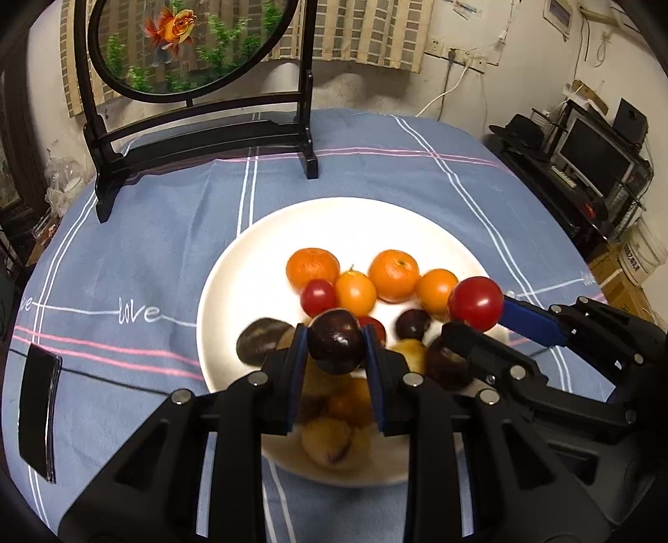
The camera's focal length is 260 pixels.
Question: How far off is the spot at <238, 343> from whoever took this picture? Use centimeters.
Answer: 16.2 centimeters

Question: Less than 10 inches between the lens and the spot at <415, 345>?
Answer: yes

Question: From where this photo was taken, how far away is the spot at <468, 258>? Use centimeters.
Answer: 23.0 centimeters

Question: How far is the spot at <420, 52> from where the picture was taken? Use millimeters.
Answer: 625 millimeters

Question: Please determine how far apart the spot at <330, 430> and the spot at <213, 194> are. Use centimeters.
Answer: 30.2 centimeters

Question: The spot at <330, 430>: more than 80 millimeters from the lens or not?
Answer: yes

